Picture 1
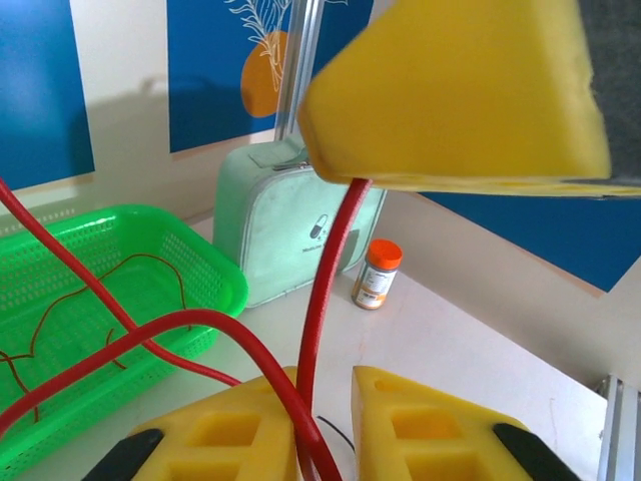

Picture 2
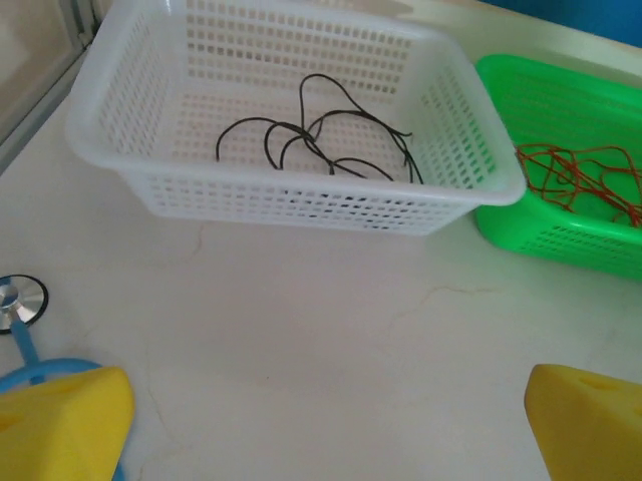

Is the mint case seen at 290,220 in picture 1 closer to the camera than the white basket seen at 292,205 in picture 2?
No.

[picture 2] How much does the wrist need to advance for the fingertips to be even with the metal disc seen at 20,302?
0.161 meters.

